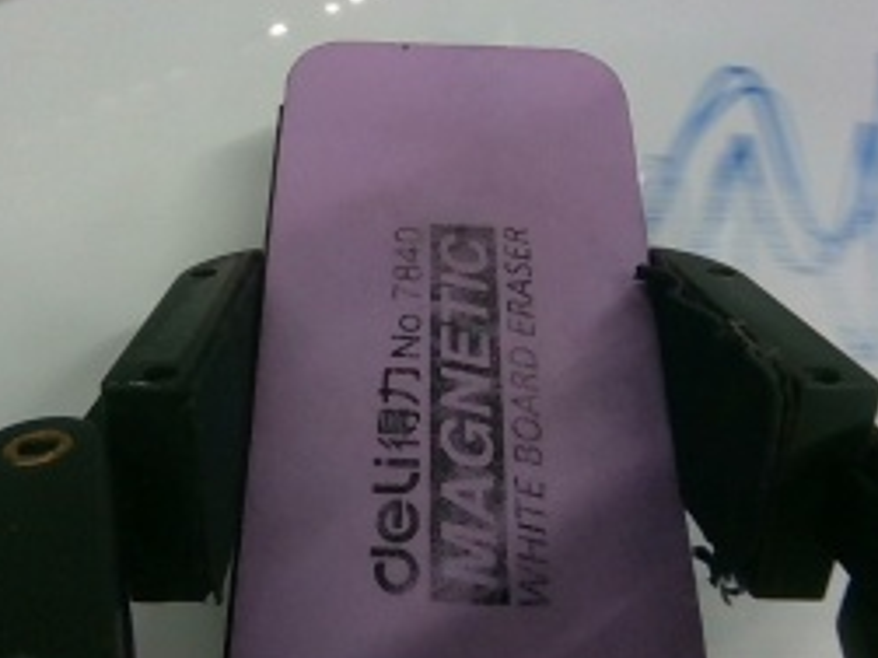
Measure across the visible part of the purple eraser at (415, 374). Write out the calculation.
Real size ≈ 4.4 cm
Endpoints: (260, 374), (659, 374)
Size in the image = 659 - 260 = 399 px
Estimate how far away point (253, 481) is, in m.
0.08
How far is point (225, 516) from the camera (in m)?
0.08
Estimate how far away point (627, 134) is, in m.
0.10
